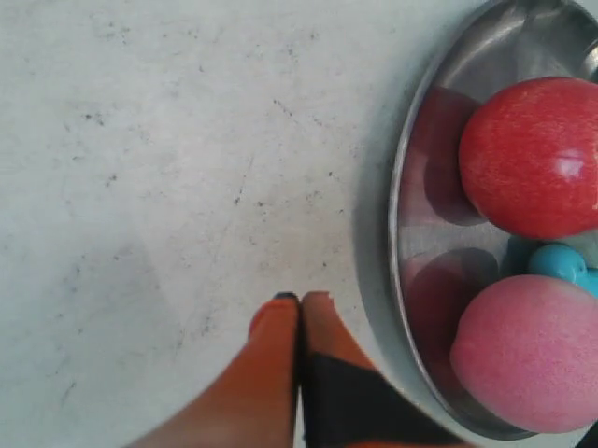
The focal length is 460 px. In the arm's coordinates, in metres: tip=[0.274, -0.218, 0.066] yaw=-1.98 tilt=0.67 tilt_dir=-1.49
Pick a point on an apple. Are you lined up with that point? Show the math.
Apple: at (533, 154)
Spot straight below the gripper: (194, 275)
Offset right in the picture ≈ 0.141 m
Offset up in the picture ≈ 0.048 m
Picture right, in the arm's axes = (cos(yaw), sin(yaw)) = (cos(-1.98), sin(-1.98)) = (-0.398, -0.917)
Picture up, in the arm's axes = (-sin(yaw), cos(yaw)) = (0.917, -0.398)
Move = offset right · picture right + offset up · picture up = 0.141 · (-0.398, -0.917) + 0.048 · (0.917, -0.398) = (-0.012, -0.148) m
Goal = tip + move = (0.274, -0.218) + (-0.012, -0.148) = (0.262, -0.366) m
Distance to move = √((-0.012)² + (-0.148)²) = 0.148 m
Lined up (within 0.02 m)? 0.148 ≥ 0.02, so no
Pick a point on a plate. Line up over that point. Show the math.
Plate: at (420, 245)
Spot straight below the gripper: (194, 275)
Offset right in the picture ≈ 0.125 m
Offset up in the picture ≈ 0.002 m
Picture right, in the arm's axes = (cos(yaw), sin(yaw)) = (cos(-1.98), sin(-1.98)) = (-0.398, -0.917)
Picture up, in the arm's axes = (-sin(yaw), cos(yaw)) = (0.917, -0.398)
Move = offset right · picture right + offset up · picture up = 0.125 · (-0.398, -0.917) + 0.002 · (0.917, -0.398) = (-0.048, -0.115) m
Goal = tip + move = (0.274, -0.218) + (-0.048, -0.115) = (0.226, -0.333) m
Distance to move = √((-0.048)² + (-0.115)²) = 0.125 m
Already lined up (within 0.02 m)? 0.125 ≥ 0.02, so no
